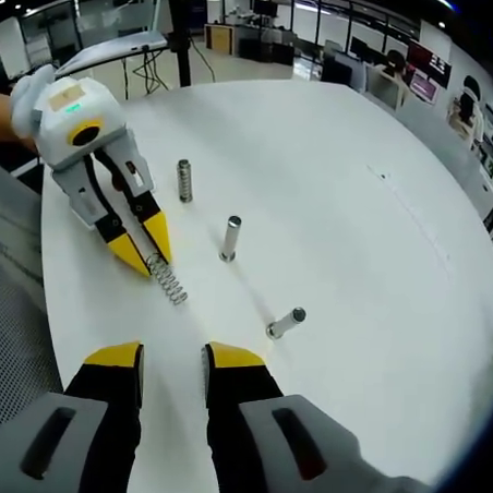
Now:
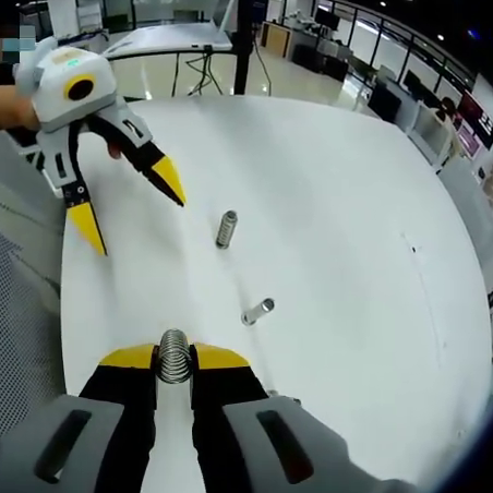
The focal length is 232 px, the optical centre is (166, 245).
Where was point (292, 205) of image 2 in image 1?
[250, 159]
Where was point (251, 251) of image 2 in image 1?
[218, 202]
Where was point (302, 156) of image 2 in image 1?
[252, 121]
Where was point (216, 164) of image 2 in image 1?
[172, 143]
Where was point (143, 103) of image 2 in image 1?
hidden
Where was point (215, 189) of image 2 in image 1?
[174, 161]
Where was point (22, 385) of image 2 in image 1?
[16, 375]
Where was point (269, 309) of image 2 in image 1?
[242, 228]
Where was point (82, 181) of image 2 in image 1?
moved
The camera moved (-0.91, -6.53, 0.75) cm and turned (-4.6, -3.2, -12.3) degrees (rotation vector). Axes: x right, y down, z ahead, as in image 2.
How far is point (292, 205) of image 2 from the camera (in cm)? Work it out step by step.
Match in image 1: (250, 159)
Lens distortion: too large to triangulate
Depth ≈ 29.1 cm
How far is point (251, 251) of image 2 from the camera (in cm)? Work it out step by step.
Match in image 1: (218, 202)
Lens distortion: small
Without the rotation = (218, 202) rotated by (4.6, 3.2, 12.3) degrees = (243, 196)
Shift in y = 196 − 251 = -55 px
Pixels from centre = 196 − 245 = -49 px
Depth = (focal length × move down − pixels from centre × move ahead) / shift = (232 × (-6.53) − (-49) × 0.75) / (-55) = (-1514.96 − (-36.75)) / (-55) = -1478.21 / (-55) = 26.9 cm
